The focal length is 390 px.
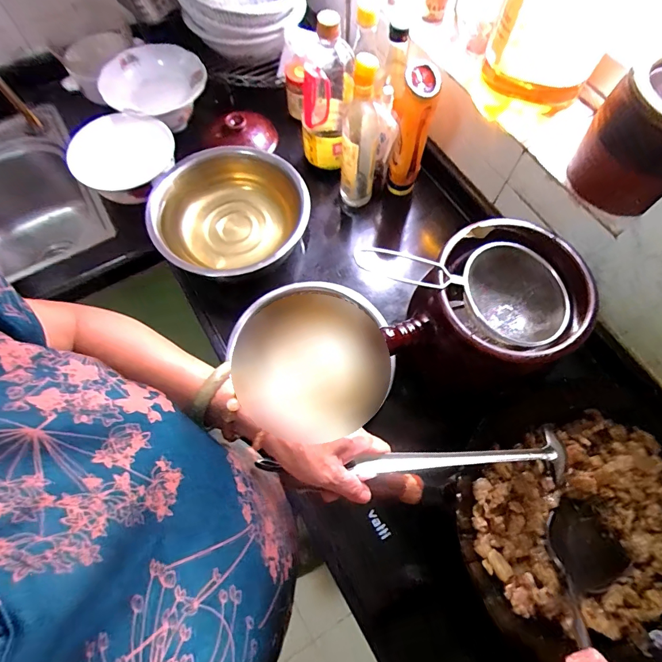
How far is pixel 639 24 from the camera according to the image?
0.517m

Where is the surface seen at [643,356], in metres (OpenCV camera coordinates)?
(0.476, 0.040, 0.593)

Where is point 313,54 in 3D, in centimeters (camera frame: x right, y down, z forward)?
(-3.9, -60.6, 87.6)

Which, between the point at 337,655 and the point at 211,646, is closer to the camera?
the point at 211,646

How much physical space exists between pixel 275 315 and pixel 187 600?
41.4cm

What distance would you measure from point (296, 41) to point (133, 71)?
35.3 cm

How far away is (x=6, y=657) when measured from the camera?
0.479ft

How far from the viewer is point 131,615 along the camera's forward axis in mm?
196

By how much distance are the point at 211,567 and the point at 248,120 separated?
819 mm

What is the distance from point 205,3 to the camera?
77.0 centimetres

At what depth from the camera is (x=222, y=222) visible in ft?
2.357

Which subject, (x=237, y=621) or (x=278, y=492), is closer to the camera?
(x=237, y=621)

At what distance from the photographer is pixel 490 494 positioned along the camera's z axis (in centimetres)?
48.8

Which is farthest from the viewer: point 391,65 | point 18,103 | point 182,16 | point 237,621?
point 18,103

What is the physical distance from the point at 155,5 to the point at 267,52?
224mm

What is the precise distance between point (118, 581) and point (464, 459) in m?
0.323

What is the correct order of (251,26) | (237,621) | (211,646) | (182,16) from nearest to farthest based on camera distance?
(211,646)
(237,621)
(251,26)
(182,16)

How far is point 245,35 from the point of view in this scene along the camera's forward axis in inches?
30.90

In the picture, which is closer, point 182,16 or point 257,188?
point 257,188

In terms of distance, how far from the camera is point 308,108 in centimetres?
70.8

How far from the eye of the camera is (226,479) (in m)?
0.300

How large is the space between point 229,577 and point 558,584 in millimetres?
409

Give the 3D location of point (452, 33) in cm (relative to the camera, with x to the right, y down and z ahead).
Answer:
(21.4, -52.3, 70.0)
